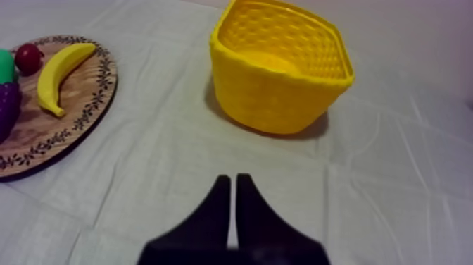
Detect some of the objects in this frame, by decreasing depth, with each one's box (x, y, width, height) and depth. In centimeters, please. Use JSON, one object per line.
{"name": "yellow basket", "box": [210, 0, 144, 134], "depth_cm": 46.7}
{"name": "yellow toy banana", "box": [37, 43, 59, 75], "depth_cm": 33.0}
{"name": "red toy cherry", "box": [15, 43, 29, 32], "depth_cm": 31.7}
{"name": "round wooden tray", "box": [0, 35, 118, 146], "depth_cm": 26.7}

